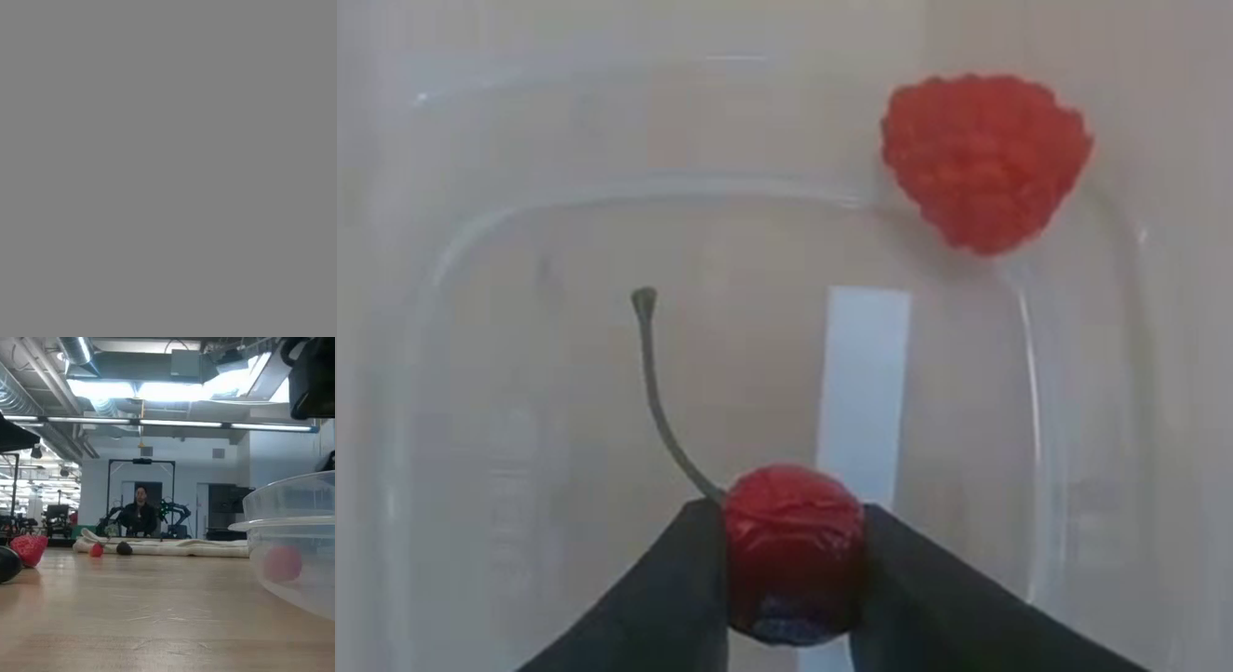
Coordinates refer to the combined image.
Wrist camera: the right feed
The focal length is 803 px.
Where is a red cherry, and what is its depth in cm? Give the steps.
Position in the image: (794, 550)
Edge pixels: (794, 466), (794, 646)
Span in the image = 646 - 466 = 180 px
Real span ≈ 2.3 cm
Distance = focal length × real span / span in the image = 803 × 2.3 / 180 = 10.3 cm
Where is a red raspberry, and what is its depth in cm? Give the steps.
Position in the image: (986, 155)
Edge pixels: (918, 81), (1052, 216)
Span in the image = √((1052 - 918)² + (216 - 81)²) = 190 px
Real span ≈ 2.6 cm
Distance = focal length × real span / span in the image = 803 × 2.6 / 190 = 11.0 cm
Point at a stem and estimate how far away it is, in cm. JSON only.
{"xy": [658, 389], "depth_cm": 13.0}
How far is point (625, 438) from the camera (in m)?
0.13
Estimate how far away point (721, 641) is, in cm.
8.6
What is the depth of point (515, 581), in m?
0.13
